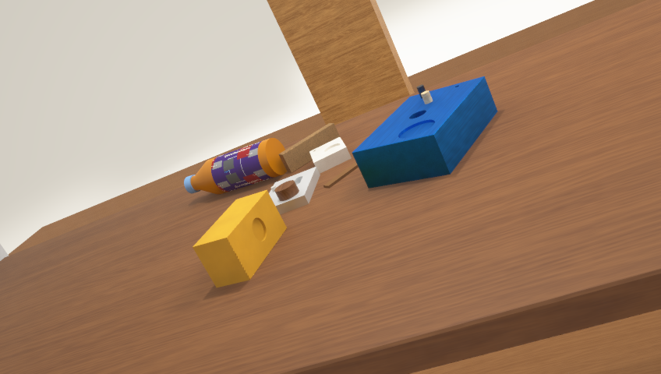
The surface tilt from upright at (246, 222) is 1 degree.
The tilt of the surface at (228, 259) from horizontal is 90 degrees.
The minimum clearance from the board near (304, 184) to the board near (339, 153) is 6 millimetres.
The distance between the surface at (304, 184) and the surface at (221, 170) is 204 millimetres.
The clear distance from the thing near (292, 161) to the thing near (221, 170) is 5 millimetres.
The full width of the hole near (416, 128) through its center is 45 millimetres.
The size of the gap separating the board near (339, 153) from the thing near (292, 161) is 15 millimetres.
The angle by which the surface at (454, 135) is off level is 90 degrees.
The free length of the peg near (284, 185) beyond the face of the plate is 15 millimetres.
